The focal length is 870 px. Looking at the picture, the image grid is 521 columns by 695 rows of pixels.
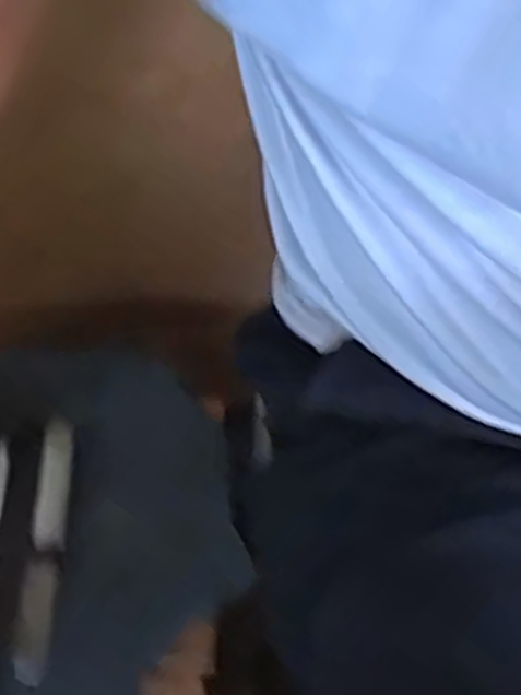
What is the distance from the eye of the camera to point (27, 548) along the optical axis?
65.8cm

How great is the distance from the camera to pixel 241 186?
2.640ft

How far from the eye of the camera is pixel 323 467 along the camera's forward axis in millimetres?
430

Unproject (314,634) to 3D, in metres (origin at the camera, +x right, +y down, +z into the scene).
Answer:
(0.025, 0.131, 0.388)

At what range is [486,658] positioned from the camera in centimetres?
32.1

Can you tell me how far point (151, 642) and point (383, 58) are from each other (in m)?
0.512

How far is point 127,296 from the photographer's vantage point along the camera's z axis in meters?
0.814

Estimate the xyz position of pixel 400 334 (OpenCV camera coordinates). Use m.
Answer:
(0.059, -0.005, 0.362)

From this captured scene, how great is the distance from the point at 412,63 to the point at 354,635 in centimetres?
24.2

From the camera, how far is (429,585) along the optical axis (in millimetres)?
350

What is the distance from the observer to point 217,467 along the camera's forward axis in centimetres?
71.8

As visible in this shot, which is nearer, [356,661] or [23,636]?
[356,661]

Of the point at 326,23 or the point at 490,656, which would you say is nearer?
the point at 326,23

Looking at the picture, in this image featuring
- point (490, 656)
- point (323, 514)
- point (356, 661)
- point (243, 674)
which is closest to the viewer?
point (490, 656)

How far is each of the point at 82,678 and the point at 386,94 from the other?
0.511 m

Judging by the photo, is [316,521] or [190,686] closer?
[316,521]

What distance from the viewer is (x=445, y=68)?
22.1 centimetres

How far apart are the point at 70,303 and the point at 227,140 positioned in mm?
196

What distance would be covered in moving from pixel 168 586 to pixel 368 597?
31.8 cm

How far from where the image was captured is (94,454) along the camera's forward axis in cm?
70.8

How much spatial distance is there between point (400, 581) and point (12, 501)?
0.400 meters

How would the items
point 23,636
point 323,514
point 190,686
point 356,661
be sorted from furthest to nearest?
1. point 190,686
2. point 23,636
3. point 323,514
4. point 356,661

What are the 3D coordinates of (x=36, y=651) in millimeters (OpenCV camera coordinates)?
(-160, 219, 620)
